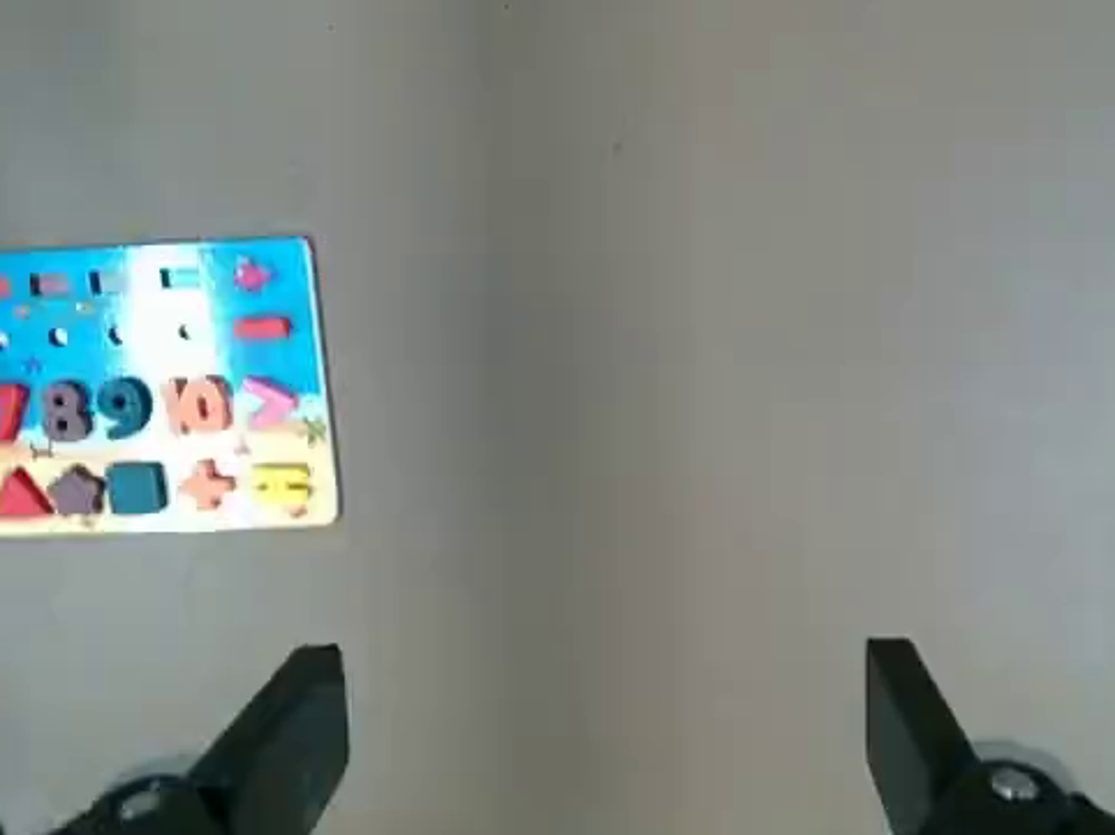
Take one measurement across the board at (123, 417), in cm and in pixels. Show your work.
Real size ~ 18.1 cm
Edges: (115, 245), (129, 534)
Size in the image = sqrt((129 - 115)**2 + (534 - 245)**2) = 289 px
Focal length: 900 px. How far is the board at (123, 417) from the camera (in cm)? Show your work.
Depth = focal length * real size / size in the image = 900 * 18.1 / 289 = 56.4 cm
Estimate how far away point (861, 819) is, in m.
0.57
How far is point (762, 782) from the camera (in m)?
0.57
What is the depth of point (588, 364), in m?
0.53
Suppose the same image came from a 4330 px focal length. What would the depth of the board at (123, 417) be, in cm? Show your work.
Depth = focal length * real size / size in the image = 4330 * 18.1 / 289 = 271.2 cm
